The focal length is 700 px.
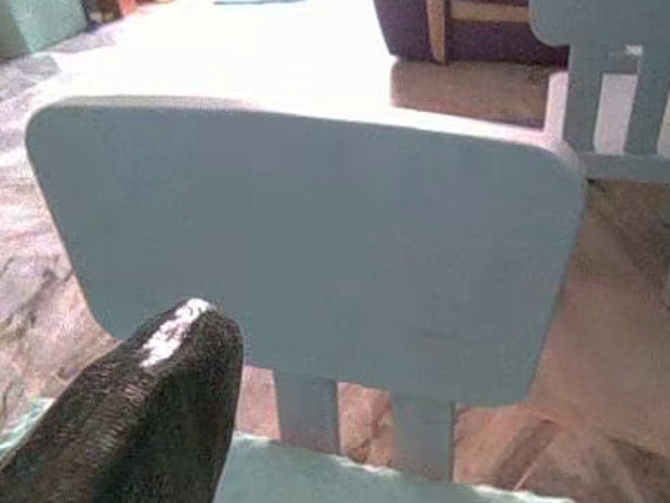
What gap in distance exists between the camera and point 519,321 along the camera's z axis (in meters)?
0.44

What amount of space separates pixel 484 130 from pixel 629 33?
63.2 centimetres

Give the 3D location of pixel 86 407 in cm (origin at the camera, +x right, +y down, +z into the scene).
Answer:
(-2.4, 1.6, 7.2)

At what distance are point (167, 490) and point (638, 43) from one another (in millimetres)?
998

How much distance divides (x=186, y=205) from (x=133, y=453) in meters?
0.44

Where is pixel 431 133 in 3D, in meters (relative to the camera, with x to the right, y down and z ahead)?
(0.057, -0.069, 0.410)

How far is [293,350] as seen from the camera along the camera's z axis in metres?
0.52

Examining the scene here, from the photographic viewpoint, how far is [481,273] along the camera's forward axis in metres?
0.43

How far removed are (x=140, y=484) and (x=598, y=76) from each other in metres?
1.02

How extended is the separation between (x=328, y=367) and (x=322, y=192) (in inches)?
5.50

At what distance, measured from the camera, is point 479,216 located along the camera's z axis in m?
0.42

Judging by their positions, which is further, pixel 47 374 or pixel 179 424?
pixel 47 374

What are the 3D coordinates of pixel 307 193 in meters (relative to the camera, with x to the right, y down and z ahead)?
(-0.016, -0.037, 0.456)

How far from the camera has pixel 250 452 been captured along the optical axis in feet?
1.62

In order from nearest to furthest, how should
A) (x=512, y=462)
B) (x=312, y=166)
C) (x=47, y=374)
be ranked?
(x=312, y=166) → (x=512, y=462) → (x=47, y=374)

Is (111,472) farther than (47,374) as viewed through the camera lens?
No

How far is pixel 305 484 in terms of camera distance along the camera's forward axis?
1.489 ft

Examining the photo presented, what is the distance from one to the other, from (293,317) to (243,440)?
96 mm

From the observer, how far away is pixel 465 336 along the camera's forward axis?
0.46m

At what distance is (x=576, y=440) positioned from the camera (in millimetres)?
983

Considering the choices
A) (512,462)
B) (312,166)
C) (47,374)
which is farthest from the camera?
(47,374)

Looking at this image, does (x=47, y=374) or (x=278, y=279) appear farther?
(x=47, y=374)

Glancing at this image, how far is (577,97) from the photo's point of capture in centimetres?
100.2
